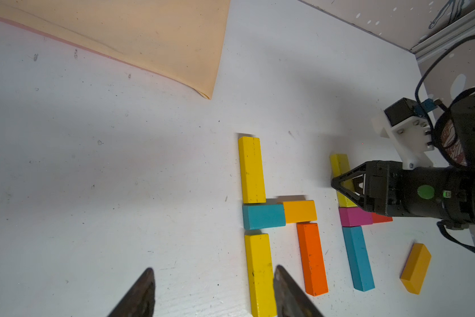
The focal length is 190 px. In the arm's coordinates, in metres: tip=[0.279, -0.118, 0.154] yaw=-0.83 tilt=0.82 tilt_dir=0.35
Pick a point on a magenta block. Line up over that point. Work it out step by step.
Magenta block: pixel (354, 216)
Where the gripper would land: (166, 247)
Error right in the image ~ 0.306 m
Error up in the image ~ 0.033 m
Image right, in the arm's axes = (cos(yaw), sin(yaw)) = (cos(-0.83), sin(-0.83)) = (0.675, -0.738)
Image up, in the arm's axes = (-sin(yaw), cos(yaw)) = (0.738, 0.675)
Move = error right * image right + error up * image up = 0.306 * (0.675, -0.738) + 0.033 * (0.738, 0.675) = (0.231, -0.204) m
Goal = tip + move = (0.279, -0.118) + (0.231, -0.204) = (0.510, -0.322) m
Distance to move = sqrt(0.231**2 + (-0.204)**2) = 0.308 m
Lined up to begin with (within 0.02 m)? 0.308 >= 0.02, so no
